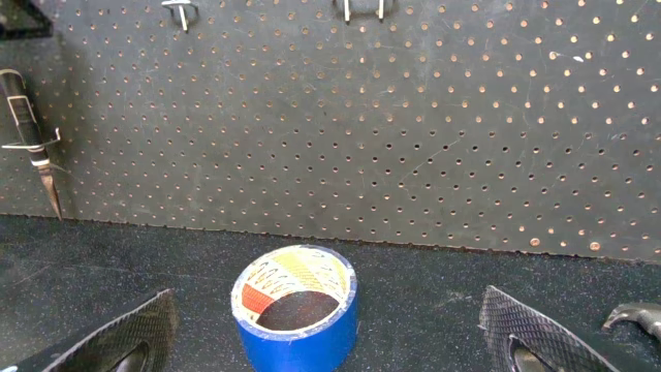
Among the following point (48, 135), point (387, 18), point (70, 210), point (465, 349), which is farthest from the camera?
point (70, 210)

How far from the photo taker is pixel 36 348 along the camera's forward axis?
0.27 m

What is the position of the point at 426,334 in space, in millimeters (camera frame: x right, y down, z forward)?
(75, 112, 261)

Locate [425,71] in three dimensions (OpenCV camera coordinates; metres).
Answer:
(0.082, -0.100, 0.288)

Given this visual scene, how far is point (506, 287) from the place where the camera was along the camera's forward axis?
0.30m

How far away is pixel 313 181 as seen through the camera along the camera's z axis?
13.72 inches

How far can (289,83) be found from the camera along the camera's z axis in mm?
315

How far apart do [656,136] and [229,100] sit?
14.59 inches

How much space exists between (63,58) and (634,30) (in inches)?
20.30

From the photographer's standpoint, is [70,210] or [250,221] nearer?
[250,221]

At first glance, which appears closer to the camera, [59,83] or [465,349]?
[465,349]

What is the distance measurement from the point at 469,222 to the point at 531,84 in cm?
13.4

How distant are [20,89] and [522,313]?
1.627 feet

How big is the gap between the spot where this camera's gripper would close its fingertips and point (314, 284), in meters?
0.21

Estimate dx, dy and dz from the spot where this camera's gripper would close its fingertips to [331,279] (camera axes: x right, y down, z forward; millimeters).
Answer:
(2, 45, 183)

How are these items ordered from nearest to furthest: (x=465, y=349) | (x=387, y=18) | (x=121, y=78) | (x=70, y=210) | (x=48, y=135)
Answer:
(x=465, y=349) → (x=387, y=18) → (x=121, y=78) → (x=48, y=135) → (x=70, y=210)

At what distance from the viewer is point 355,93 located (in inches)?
12.08

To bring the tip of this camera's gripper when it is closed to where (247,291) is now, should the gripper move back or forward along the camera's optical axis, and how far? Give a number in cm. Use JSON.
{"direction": "forward", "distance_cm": 15.6}

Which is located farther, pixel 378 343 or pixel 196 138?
pixel 196 138

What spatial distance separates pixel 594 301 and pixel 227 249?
0.34 meters

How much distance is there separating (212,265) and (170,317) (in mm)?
264

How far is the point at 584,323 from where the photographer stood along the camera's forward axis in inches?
10.32

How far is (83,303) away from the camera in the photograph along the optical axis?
306 millimetres

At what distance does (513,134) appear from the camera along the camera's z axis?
11.53 inches

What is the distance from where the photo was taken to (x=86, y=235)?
39.9 centimetres

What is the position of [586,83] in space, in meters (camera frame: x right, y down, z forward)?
(0.206, -0.085, 0.268)

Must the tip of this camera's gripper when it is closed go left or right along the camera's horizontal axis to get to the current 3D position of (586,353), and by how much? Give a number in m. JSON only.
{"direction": "right", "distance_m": 0.048}
